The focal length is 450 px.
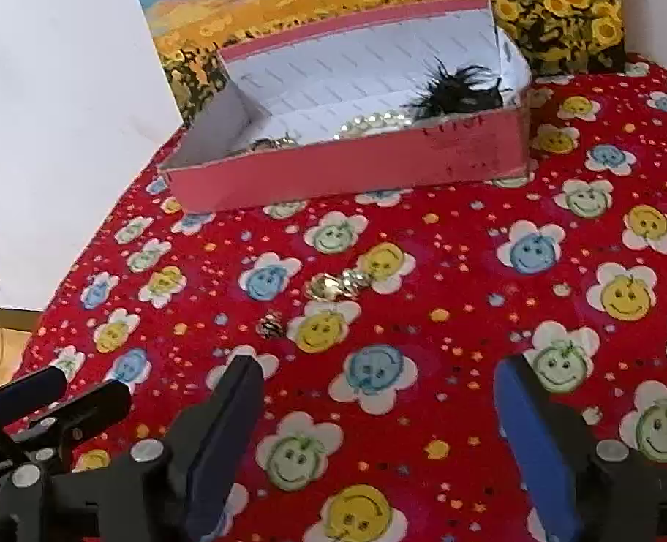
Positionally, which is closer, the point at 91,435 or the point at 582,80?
the point at 91,435

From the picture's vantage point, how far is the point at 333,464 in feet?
0.603

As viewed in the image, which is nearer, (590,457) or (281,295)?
(590,457)

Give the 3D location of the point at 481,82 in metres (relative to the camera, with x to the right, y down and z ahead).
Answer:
(0.111, -0.144, 0.307)

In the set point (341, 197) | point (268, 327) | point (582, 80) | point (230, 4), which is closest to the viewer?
point (268, 327)

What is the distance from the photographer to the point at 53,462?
0.116 meters

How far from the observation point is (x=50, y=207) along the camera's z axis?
787mm

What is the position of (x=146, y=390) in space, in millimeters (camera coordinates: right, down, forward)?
(-114, 72, 249)

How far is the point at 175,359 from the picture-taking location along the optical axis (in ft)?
0.853

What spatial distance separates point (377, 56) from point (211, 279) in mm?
259

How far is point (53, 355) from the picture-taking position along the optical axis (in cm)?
30.2

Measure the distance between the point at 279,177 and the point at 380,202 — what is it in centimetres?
7.5

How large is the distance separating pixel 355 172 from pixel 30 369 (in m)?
0.304

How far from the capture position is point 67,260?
90.8 cm

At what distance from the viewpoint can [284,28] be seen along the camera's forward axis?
403 millimetres

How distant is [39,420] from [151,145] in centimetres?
55.7

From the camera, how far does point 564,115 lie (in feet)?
1.009

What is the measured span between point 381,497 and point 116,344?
0.213 metres

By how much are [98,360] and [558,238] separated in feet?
1.011

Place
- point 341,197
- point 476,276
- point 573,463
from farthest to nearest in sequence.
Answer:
1. point 341,197
2. point 476,276
3. point 573,463

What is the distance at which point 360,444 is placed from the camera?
0.613ft

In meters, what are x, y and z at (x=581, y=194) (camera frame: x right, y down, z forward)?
(0.150, -0.045, 0.240)

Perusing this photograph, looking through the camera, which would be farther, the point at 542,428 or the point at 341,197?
the point at 341,197
